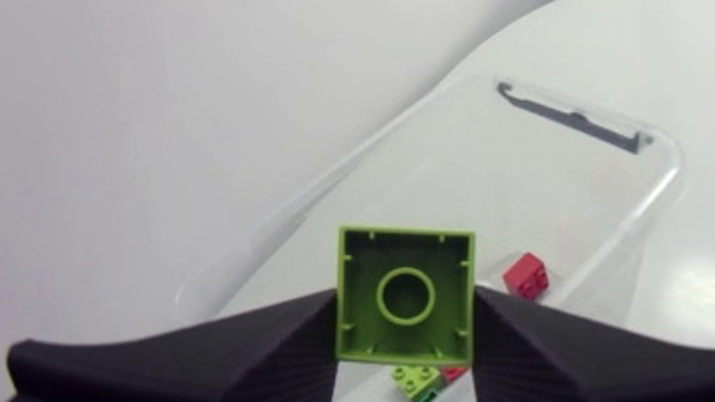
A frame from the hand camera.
Q1. distance from camera to the square lime brick at (x=406, y=292)?
A1. Its depth is about 0.104 meters.

Q2. distance camera the spot at pixel (x=583, y=23)
A2. 0.635 meters or so.

Q3. The spot at pixel (x=489, y=304) is how far from the camera?
A3. 0.085 meters, roughly.

Q4. depth of the spot at pixel (x=627, y=69)
A4. It's roughly 0.511 meters from the lens.

Q5. Next: the spot at pixel (x=641, y=290) or the spot at pixel (x=396, y=61), which is closer to the camera?
A5. The nearer one is the spot at pixel (x=641, y=290).

Q6. Is the spot at pixel (x=376, y=191) in excess of 0.13 meters from the lens? Yes or no?
A6. yes

Q7. What depth does the camera see the spot at pixel (x=165, y=282) at?
A7. Its depth is about 0.491 meters.

Q8. What is the direct line distance between the square lime brick at (x=406, y=292) and the spot at pixel (x=641, y=290)?
A8. I get 0.308 meters.

